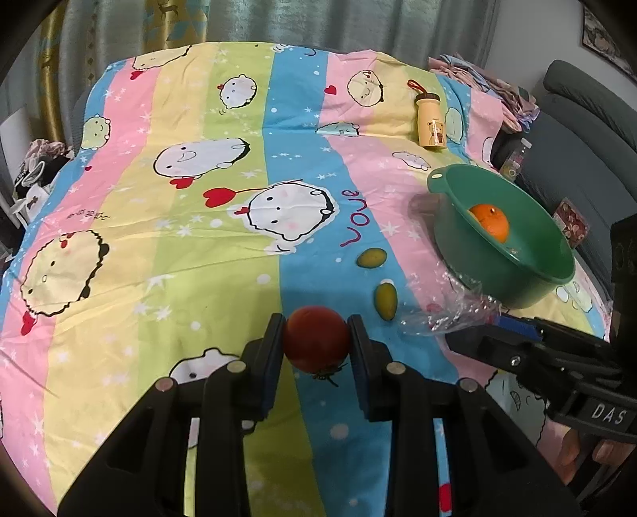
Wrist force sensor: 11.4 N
Q: From the camera's point of view, is the striped blanket at (199, 278) more than 300 millimetres away? Write 1 for yes and 0 for no.
A: 0
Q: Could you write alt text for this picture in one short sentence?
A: A black gripper reaches for a tomato on a colourful striped cloth with cartoon animals, near a green bowl.
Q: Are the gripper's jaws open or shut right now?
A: Open, around the tomato
Q: Pick the farther one: the orange at (489, 217) or the bare red tomato at (317, 338).
A: the orange
Q: camera to pixel (315, 98) distance pls
(in millimeters)
A: 431 millimetres
Q: Which is farther out, pixel (143, 171) or pixel (433, 252)?
A: pixel (143, 171)
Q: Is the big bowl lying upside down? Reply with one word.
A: No
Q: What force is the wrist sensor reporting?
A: The wrist sensor is reporting 11.4 N.
